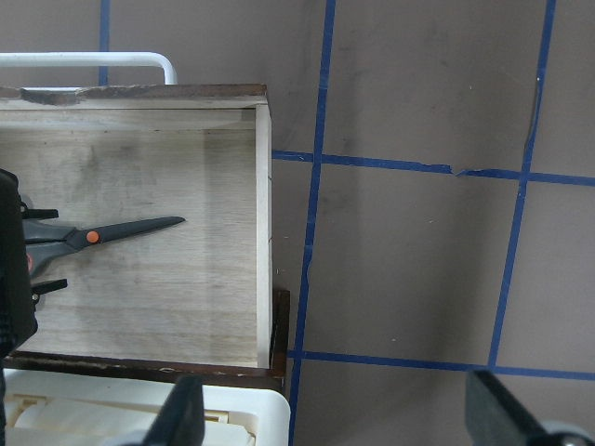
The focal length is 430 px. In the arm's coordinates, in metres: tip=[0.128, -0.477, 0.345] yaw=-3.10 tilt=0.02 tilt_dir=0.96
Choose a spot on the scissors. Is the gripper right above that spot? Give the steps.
Scissors: pixel (48, 242)
Where the gripper would land: (313, 242)
Error right in the picture ≈ -0.228 m
Error up in the picture ≈ 0.026 m
Picture right, in the arm's axes = (cos(yaw), sin(yaw)) = (cos(-3.10), sin(-3.10)) = (-0.999, -0.042)
Picture up, in the arm's axes = (-sin(yaw), cos(yaw)) = (0.042, -0.999)
Move = error right × picture right + error up × picture up = -0.228 × (-0.999, -0.042) + 0.026 × (0.042, -0.999) = (0.229, -0.016) m
Target = tip + move = (0.128, -0.477) + (0.229, -0.016) = (0.357, -0.493) m
Length of the move = √(0.229² + (-0.016)²) = 0.230 m
Lined up (within 0.02 m)? 0.230 ≥ 0.02, so no
